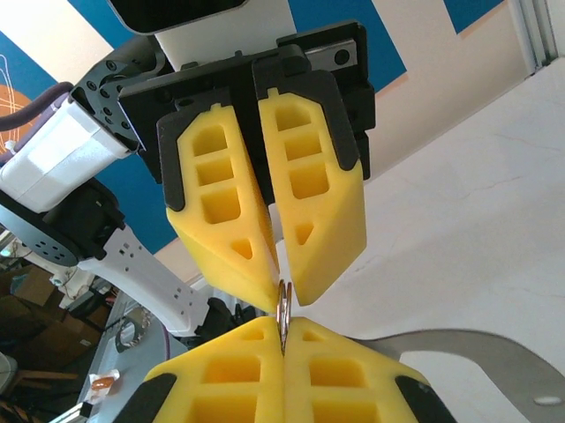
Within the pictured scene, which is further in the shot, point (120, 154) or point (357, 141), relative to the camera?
point (120, 154)

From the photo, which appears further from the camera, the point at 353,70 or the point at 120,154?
the point at 120,154

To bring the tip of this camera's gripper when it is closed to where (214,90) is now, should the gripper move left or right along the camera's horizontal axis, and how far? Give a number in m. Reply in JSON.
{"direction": "left", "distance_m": 0.025}

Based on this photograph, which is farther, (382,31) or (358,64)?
(382,31)

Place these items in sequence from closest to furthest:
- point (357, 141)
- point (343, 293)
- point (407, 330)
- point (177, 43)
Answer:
point (177, 43) → point (357, 141) → point (407, 330) → point (343, 293)

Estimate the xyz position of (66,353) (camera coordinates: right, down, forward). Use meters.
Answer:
(-1.728, 1.151, 2.772)

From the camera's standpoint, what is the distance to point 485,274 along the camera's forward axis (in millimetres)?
455

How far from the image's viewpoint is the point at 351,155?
0.323 feet

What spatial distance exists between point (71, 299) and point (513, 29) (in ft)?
5.144

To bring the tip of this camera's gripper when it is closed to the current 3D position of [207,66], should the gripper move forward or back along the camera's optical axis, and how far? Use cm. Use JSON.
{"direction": "forward", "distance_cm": 3.4}

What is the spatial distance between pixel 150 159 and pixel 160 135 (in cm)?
3.6

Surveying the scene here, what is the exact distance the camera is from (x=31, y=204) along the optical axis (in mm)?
346

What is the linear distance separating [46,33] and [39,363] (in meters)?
3.074

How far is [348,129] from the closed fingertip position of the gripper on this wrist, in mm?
62

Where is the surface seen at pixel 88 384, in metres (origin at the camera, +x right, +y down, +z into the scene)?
(-0.482, 0.435, 0.862)

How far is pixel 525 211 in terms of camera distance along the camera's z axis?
480 mm

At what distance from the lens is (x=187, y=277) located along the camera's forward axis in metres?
0.915

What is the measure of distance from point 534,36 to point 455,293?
546 millimetres

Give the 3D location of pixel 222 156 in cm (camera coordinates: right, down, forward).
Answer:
(-1.8, -1.6, 10.4)

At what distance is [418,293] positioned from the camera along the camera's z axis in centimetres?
49.8

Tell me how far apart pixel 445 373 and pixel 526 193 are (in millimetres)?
285

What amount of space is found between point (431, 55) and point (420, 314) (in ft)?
1.644

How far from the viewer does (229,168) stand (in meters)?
0.104

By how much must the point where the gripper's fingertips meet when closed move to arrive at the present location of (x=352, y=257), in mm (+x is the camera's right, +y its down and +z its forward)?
(21, -20, 12)

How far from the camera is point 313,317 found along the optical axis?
1.936 ft

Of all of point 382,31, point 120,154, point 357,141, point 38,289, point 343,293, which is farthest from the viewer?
point 38,289

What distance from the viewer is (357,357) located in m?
0.070
